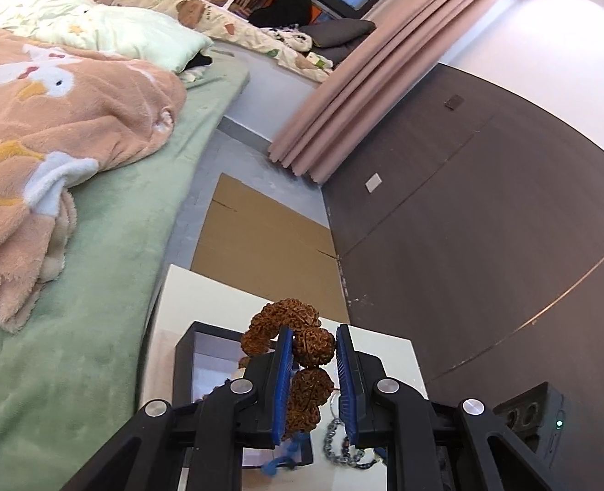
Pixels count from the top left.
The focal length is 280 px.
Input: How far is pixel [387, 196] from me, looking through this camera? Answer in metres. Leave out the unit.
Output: 1.324
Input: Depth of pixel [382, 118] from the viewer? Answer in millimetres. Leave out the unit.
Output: 1638
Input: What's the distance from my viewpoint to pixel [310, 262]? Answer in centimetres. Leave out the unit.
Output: 129.8
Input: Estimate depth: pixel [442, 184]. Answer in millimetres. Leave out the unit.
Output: 1053
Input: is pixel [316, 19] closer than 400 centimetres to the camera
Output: Yes.
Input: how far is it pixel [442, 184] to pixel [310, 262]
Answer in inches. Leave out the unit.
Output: 27.0
